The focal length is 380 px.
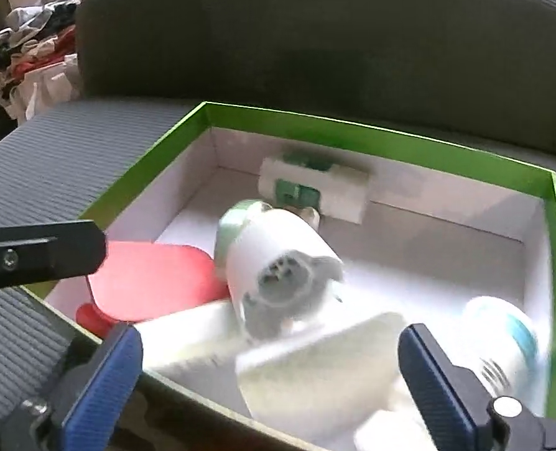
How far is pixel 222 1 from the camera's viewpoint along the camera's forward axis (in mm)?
446

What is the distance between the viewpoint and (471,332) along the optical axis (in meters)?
0.158

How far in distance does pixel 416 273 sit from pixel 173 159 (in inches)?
7.79

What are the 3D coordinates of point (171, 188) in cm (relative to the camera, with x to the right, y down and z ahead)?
(-8.4, -2.9, 29.3)

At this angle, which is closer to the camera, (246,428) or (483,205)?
(246,428)

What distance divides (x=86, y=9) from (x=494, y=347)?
0.714m

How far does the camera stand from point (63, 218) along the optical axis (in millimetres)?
318

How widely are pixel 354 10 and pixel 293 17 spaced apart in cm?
7.7

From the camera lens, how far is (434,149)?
0.241 metres

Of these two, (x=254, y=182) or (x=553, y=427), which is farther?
(x=254, y=182)

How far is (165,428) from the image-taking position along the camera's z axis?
6.44 inches

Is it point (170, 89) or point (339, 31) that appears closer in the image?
point (339, 31)

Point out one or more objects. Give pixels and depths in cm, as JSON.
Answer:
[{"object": "blue-banded container", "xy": [510, 338], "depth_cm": 15.0}, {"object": "red case", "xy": [149, 281], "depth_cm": 21.1}, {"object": "white cylinder", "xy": [273, 275], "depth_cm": 17.8}, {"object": "bottle", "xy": [317, 185], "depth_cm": 26.6}]

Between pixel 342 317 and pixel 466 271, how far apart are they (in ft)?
0.430

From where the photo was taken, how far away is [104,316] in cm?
17.4

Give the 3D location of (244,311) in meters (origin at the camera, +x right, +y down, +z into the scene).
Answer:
(-0.015, 0.039, 0.169)

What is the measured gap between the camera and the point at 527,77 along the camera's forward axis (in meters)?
0.350

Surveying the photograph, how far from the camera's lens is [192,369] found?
0.177 meters
